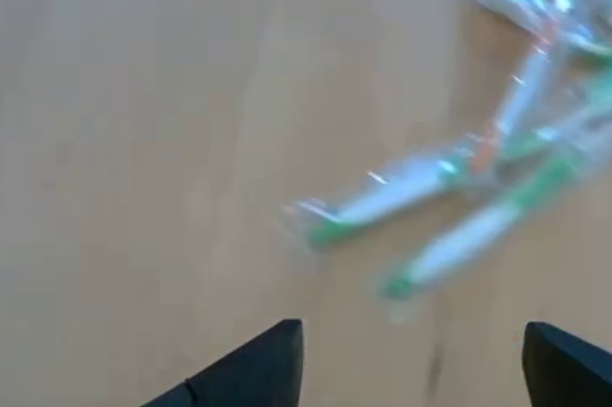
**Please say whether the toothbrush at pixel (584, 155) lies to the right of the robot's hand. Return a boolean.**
True

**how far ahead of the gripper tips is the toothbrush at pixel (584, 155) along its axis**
15.5 cm ahead.

